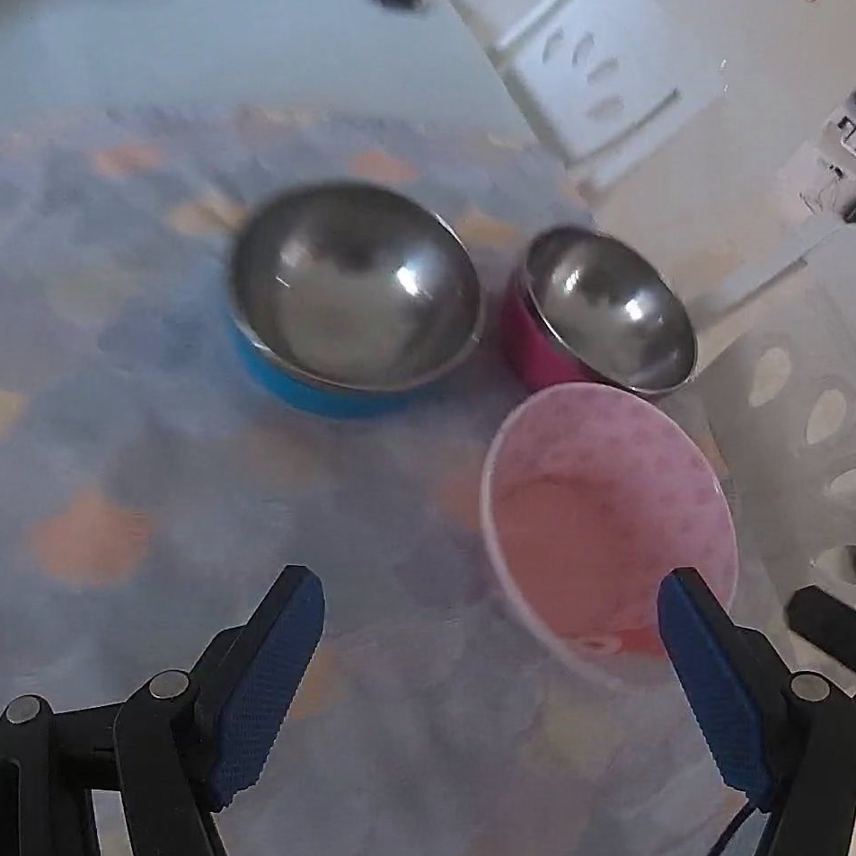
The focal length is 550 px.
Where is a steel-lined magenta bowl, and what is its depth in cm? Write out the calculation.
Position in the image: (604, 305)
Endpoints: (545, 231), (671, 392)
Size in pixels = √((671 − 545)² + (392 − 231)²) = 204 px
Actual size ≈ 11.6 cm
Distance from the camera = focal length × actual size ÷ size in pixels = 550 × 11.6 ÷ 204 = 31.3 cm
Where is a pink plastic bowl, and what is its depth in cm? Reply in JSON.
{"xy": [599, 496], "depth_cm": 30.2}
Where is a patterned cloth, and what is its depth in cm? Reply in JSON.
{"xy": [35, 475], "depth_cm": 18.5}
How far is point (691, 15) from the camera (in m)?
0.814
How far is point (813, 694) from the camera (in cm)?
6.7
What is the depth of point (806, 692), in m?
0.068
